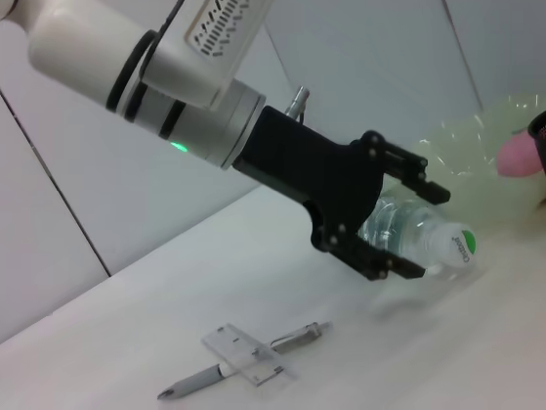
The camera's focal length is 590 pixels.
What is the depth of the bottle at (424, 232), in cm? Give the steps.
True size ≈ 4.0 cm
Endpoints: (409, 259), (436, 213)
Size in the image = √((436 − 409)² + (259 − 213)²) = 53 px
Distance = focal length × true size / size in the image = 590 × 4.0 / 53 = 44.5 cm
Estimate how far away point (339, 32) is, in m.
0.824
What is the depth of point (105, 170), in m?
0.852
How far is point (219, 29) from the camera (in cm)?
31.1
